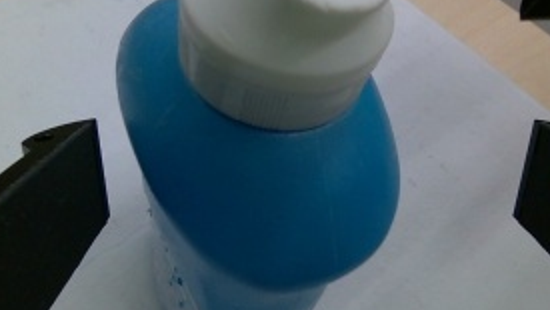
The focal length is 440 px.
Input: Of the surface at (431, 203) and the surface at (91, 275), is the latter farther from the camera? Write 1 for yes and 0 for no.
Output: 0
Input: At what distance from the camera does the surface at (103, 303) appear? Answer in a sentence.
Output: The image puts the surface at (103, 303) at a depth of 21.1 centimeters.
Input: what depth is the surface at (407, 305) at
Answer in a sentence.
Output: In this image, the depth of the surface at (407, 305) is roughly 23.7 centimeters.
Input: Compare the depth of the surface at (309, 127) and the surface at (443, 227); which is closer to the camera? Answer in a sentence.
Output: Depth-wise, of the surface at (309, 127) and the surface at (443, 227), the nearer is the surface at (309, 127).
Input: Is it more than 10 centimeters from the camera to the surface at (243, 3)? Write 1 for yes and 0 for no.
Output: 0
